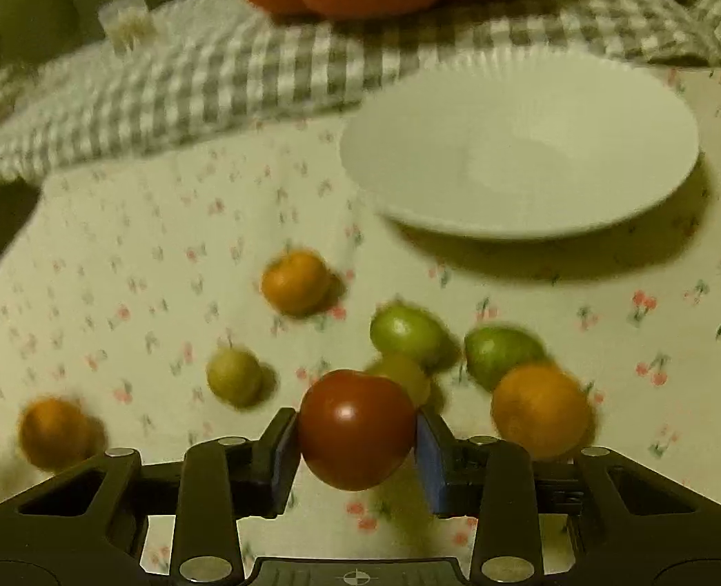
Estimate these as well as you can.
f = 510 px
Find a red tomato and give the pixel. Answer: (356, 429)
